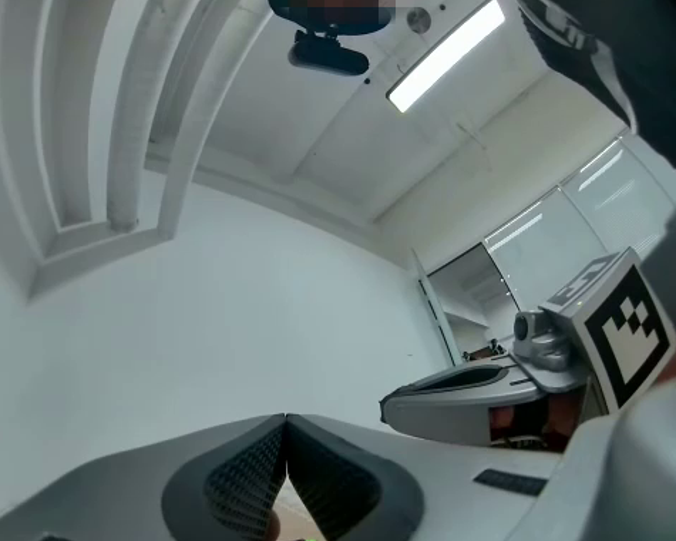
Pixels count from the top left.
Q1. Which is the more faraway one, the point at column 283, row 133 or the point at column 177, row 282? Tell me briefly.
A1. Looks like the point at column 283, row 133.

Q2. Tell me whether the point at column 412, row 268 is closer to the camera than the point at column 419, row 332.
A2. no

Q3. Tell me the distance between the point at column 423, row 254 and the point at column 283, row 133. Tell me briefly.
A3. They're about 7.3ft apart.

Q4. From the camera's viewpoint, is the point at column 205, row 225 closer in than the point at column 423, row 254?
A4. yes

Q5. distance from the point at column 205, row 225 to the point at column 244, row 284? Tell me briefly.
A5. Straight line: 1.3ft.

